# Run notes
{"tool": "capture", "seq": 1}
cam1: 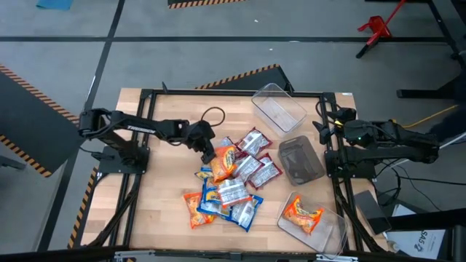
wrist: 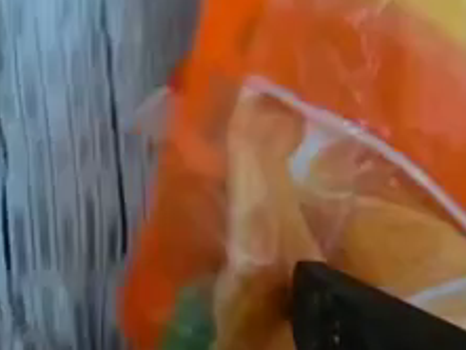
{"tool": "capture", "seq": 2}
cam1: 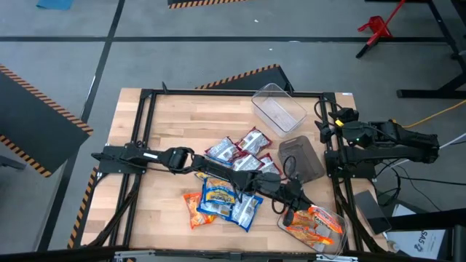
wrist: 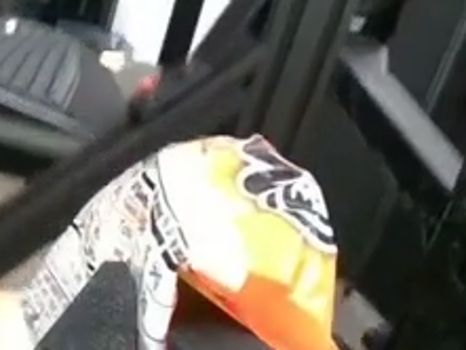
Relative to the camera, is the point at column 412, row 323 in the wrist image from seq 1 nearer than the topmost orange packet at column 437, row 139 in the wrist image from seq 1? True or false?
true
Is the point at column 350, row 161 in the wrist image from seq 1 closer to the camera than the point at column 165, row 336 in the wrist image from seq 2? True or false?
false
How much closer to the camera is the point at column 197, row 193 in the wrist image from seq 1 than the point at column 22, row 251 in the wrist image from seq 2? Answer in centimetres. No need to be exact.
16 cm
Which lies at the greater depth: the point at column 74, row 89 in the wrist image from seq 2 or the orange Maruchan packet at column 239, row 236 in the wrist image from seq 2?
the point at column 74, row 89 in the wrist image from seq 2
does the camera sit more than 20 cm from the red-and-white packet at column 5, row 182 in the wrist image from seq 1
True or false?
false
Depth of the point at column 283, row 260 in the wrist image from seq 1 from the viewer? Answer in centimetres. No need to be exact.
roughly 11 cm
